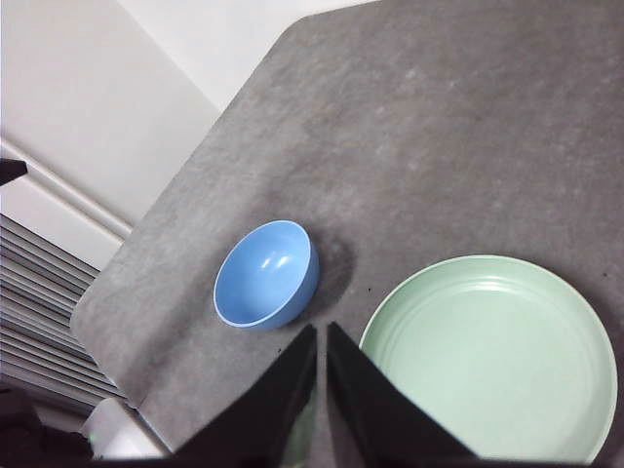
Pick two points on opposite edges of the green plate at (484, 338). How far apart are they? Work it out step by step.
True span ≈ 18.9 cm
Edges: (410, 277), (605, 437)
Apparent span = √((605 − 410)² + (437 − 277)²) = 252 px
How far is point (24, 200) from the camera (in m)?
1.235
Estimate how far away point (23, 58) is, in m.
1.145
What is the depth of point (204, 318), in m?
0.586
